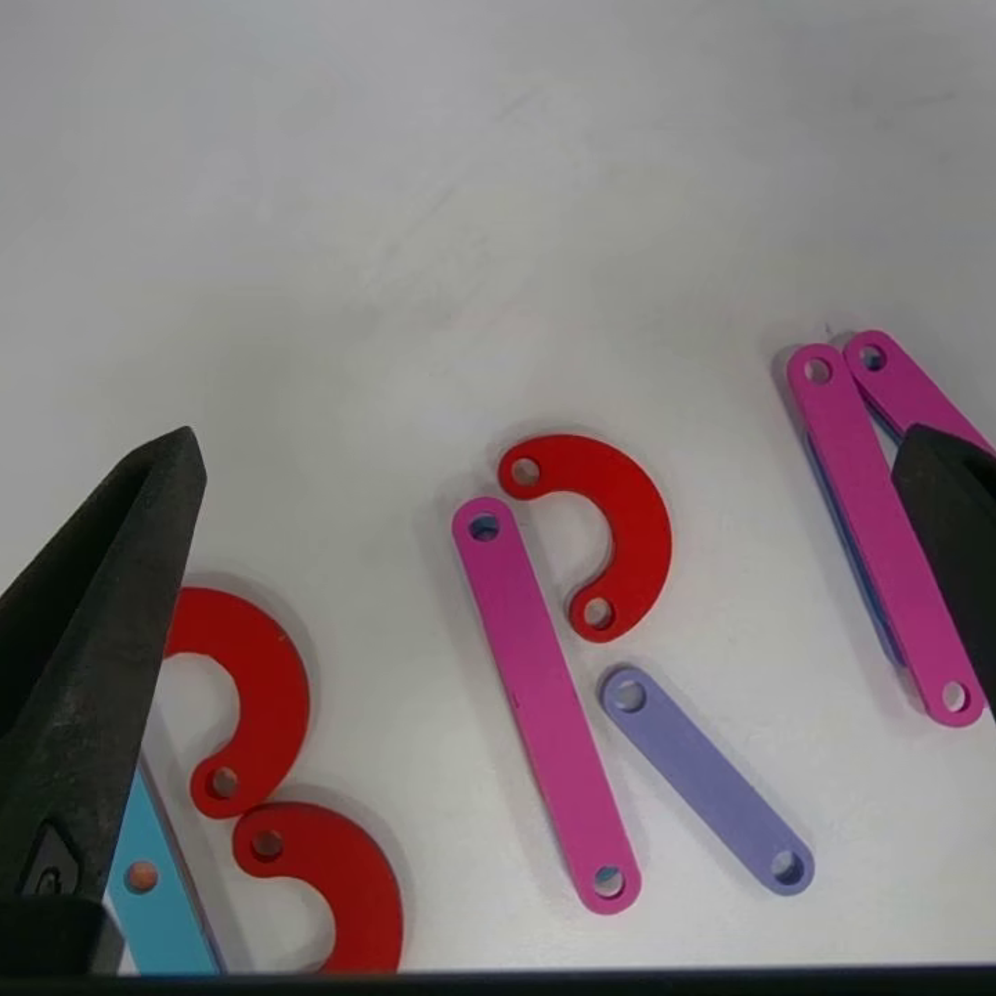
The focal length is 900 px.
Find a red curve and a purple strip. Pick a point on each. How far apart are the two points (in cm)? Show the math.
Red curve: at (643, 531), depth ≈ 28.7 cm
Purple strip: at (711, 780), depth ≈ 27.7 cm
Difference across the image ≈ 8.0 cm
Depth difference = 28.7 - 27.7 = 1.0 cm
Straight-line distance = √(difference across the image² + depth difference²) = √(8.0² + 1.0²) = 8.1 cm
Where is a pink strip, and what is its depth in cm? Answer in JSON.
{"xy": [542, 704], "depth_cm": 27.1}
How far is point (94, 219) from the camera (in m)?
0.299
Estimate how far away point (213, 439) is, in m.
0.289
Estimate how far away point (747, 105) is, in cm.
32.0
